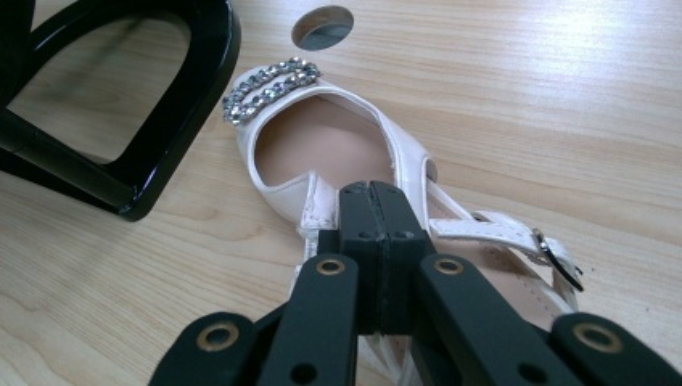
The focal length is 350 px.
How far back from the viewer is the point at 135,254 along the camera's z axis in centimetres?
21.5

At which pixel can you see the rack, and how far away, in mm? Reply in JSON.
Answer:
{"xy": [145, 127], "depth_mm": 247}

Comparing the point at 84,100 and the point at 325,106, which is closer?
the point at 325,106

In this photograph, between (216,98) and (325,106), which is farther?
(216,98)

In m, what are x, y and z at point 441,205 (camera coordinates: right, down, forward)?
(0.044, 0.005, 0.153)

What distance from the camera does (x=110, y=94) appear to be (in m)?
0.298

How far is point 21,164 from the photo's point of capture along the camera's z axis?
0.265m

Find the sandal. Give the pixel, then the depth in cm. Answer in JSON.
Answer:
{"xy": [322, 151], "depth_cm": 19.2}

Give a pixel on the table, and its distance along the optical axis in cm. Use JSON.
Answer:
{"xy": [322, 26], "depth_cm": 28.2}

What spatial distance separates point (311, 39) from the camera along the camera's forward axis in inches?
10.85

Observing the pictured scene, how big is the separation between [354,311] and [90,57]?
15.51 inches

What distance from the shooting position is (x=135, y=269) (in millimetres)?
210

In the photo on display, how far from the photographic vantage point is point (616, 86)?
7.42 inches

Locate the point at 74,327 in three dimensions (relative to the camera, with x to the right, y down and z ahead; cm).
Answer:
(-15.4, 7.9, 20.2)

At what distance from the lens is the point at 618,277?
0.488 feet

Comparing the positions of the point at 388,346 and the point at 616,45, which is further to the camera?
the point at 616,45

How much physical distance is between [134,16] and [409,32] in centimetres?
28.1

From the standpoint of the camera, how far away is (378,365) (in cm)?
15.1

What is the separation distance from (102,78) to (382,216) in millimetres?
333

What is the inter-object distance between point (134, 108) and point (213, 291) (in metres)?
0.180
